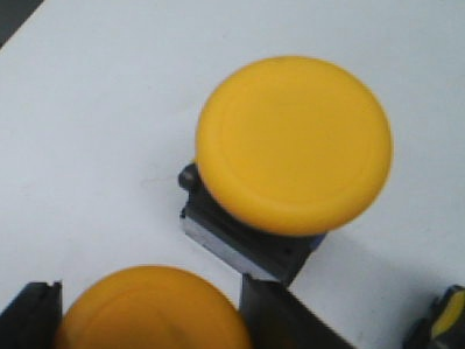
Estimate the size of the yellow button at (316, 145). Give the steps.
True span ≈ 3.8 cm
Endpoints: (196, 145), (390, 145)
Span in the image = 390 − 196 = 194 px
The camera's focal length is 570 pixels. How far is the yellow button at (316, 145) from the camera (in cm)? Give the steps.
Depth = focal length × true span / span in the image = 570 × 3.8 / 194 = 11.2 cm
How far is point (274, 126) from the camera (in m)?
0.113
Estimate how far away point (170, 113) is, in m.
0.199
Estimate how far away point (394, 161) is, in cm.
18.9
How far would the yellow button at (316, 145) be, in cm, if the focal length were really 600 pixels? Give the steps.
Depth = focal length × true span / span in the image = 600 × 3.8 / 194 = 11.8 cm
